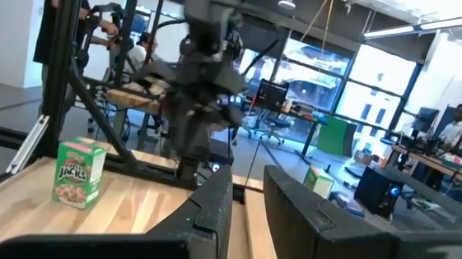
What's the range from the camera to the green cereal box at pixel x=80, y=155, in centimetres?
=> 50.5
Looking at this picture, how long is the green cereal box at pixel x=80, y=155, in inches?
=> 5.0
